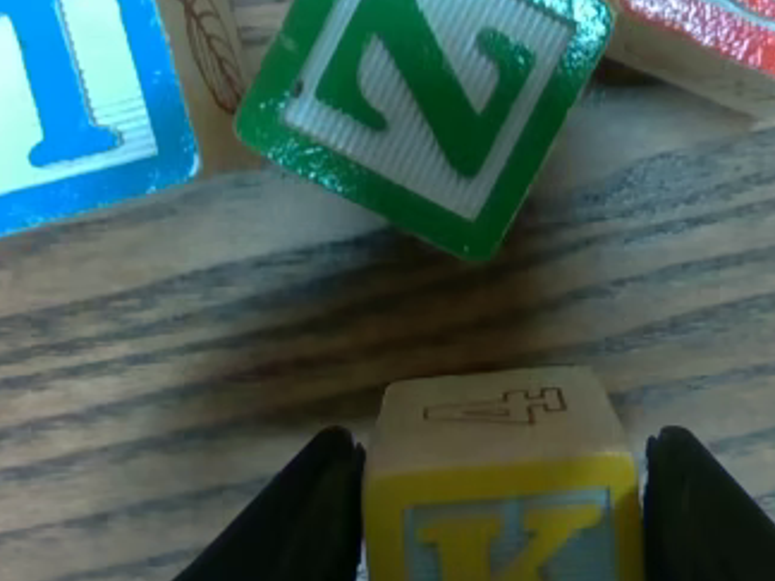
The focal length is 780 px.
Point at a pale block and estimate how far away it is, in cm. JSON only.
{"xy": [498, 472], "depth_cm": 8.1}
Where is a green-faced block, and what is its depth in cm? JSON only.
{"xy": [438, 39], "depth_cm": 7.8}
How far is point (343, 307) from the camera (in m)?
0.11
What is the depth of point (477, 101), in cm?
7.9
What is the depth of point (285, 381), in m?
0.11
